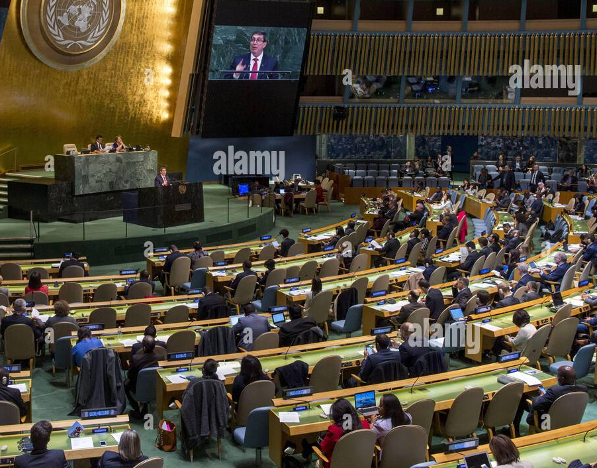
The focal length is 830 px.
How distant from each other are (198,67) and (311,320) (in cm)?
1571

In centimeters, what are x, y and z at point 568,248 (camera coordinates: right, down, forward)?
(530, 27, 1674)

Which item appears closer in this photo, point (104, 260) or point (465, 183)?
point (104, 260)

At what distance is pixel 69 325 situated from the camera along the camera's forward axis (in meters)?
10.3

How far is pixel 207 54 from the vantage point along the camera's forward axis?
2362cm

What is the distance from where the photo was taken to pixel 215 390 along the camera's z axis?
8.10m

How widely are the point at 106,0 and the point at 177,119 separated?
14.0ft

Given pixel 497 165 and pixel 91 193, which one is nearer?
pixel 91 193

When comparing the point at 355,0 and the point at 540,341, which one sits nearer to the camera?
the point at 540,341

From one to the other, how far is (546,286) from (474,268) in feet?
3.98

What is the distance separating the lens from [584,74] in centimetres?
2637

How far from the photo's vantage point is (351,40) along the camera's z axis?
27.1 m

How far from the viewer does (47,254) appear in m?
17.0

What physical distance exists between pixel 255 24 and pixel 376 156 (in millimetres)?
9108

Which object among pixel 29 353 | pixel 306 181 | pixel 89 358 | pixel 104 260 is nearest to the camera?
pixel 89 358

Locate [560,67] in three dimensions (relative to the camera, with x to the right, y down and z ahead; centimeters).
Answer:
(826, -525, 2664)

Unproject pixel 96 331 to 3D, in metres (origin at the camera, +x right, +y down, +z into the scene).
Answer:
(-2.50, 1.20, 10.22)

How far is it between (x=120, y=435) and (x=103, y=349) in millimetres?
2100

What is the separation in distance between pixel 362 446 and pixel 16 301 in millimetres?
5627

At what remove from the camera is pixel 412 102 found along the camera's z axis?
27.9 metres

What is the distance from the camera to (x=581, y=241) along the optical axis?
54.5 ft

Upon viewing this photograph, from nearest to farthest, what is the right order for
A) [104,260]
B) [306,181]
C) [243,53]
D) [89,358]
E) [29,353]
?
1. [89,358]
2. [29,353]
3. [104,260]
4. [243,53]
5. [306,181]

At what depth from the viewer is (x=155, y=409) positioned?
952 centimetres
